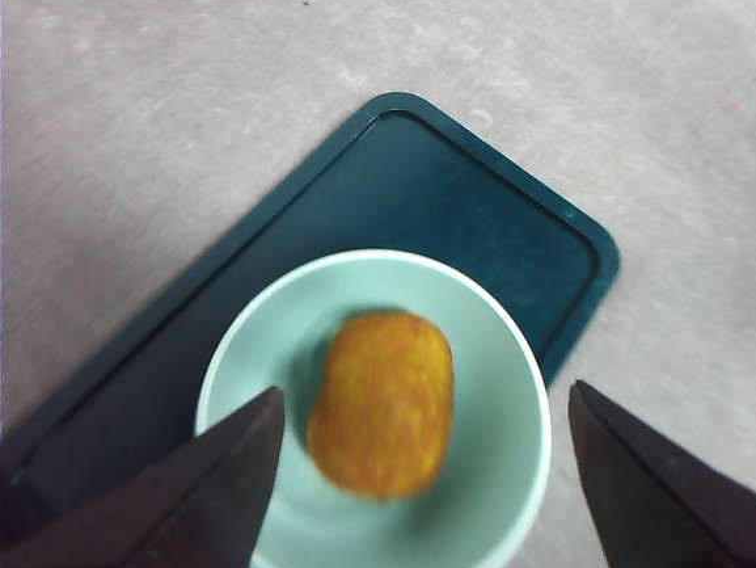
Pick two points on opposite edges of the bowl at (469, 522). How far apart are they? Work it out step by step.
Actual span ≈ 12.3 cm
Edge pixels: (197, 410), (548, 410)
Span in the image = 548 - 197 = 351 px
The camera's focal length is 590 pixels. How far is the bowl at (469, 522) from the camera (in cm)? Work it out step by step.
Distance from the camera = focal length * actual span / span in the image = 590 * 12.3 / 351 = 20.7 cm
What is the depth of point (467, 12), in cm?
37.9
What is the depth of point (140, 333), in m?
0.26
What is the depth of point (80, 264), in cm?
27.0
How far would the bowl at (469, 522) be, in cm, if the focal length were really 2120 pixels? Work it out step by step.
Distance from the camera = focal length * actual span / span in the image = 2120 * 12.3 / 351 = 74.3 cm
